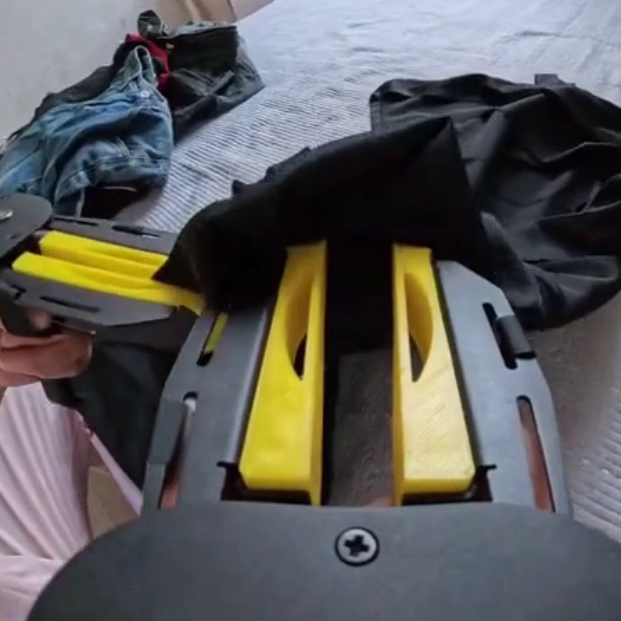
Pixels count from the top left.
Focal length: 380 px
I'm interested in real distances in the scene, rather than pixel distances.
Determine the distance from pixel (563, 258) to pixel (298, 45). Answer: 960 millimeters
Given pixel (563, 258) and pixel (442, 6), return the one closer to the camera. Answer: Pixel (563, 258)
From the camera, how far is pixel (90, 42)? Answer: 1324 millimeters
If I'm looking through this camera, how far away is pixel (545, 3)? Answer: 788 millimeters
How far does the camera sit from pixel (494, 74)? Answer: 614 millimeters
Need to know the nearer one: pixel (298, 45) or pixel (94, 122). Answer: Pixel (94, 122)
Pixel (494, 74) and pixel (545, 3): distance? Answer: 604 millimeters
